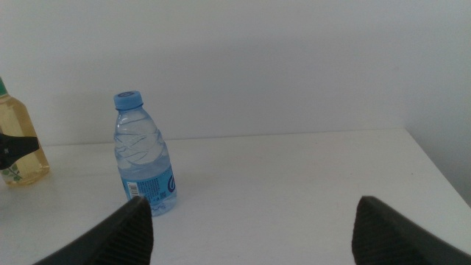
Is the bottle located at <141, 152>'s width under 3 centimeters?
no

